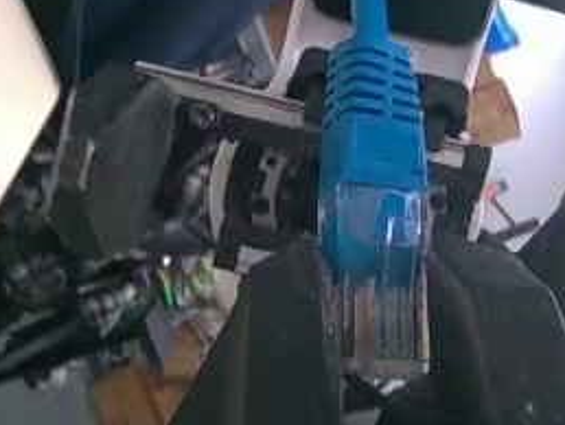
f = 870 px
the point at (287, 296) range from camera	0.08 m
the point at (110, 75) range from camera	0.16 m
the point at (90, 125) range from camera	0.14 m
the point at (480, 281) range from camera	0.08 m
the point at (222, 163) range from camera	0.18 m
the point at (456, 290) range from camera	0.08 m
